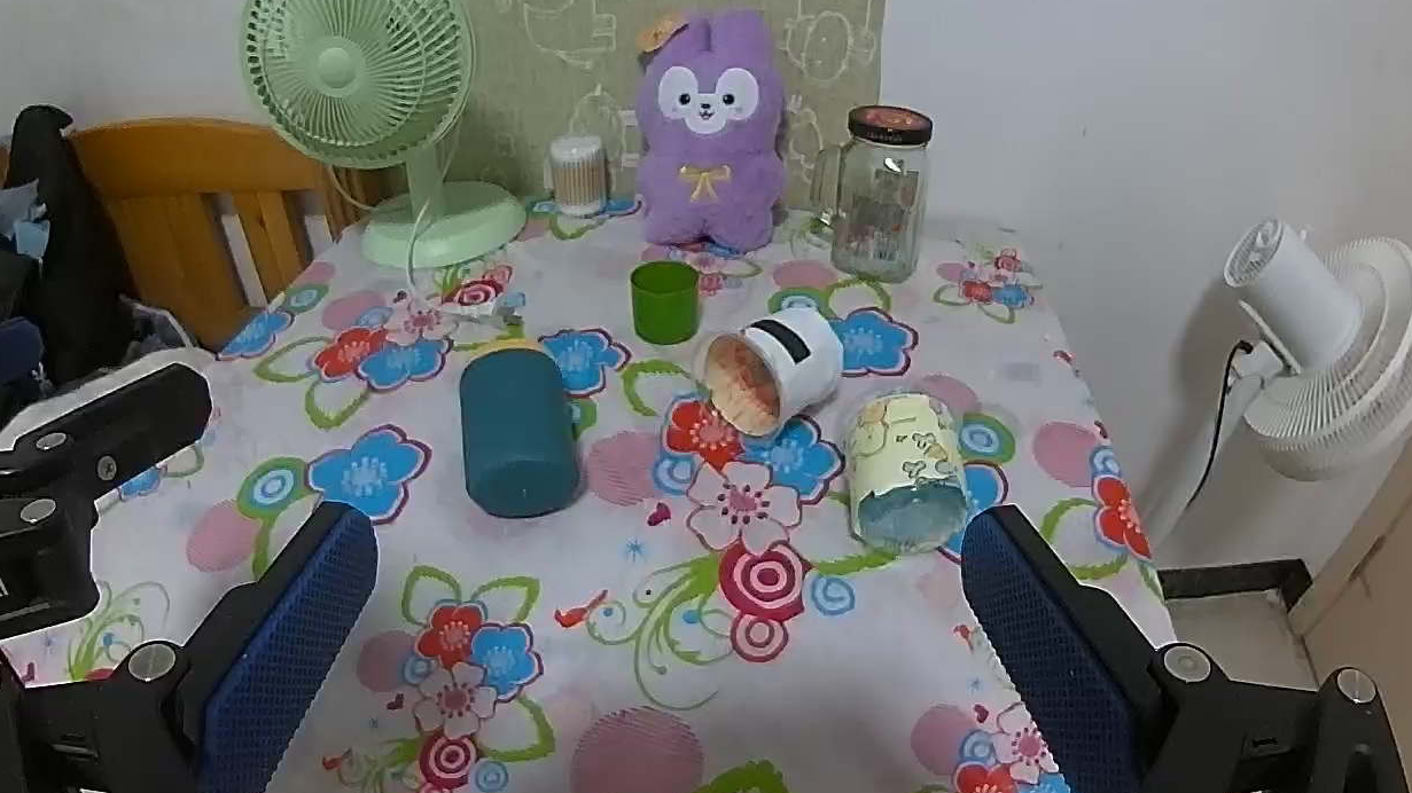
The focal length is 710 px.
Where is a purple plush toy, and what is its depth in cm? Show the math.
Location: (714, 175)
Edge pixels: (643, 132), (777, 130)
Span in the image = √((777 − 643)² + (132 − 130)²) = 134 px
Physical span ≈ 12.3 cm
Depth = focal length × physical span ÷ span in the image = 710 × 12.3 ÷ 134 = 65.2 cm
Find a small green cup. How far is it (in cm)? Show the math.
Location: (662, 289)
Edge pixels: (663, 260), (667, 343)
Span in the image = √((667 − 663)² + (343 − 260)²) = 83 px
Physical span ≈ 6.6 cm
Depth = focal length × physical span ÷ span in the image = 710 × 6.6 ÷ 83 = 56.5 cm
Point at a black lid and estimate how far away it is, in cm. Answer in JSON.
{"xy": [879, 124], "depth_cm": 54.1}
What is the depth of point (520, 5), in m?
0.666
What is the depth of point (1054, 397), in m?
0.461
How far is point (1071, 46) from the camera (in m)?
0.586
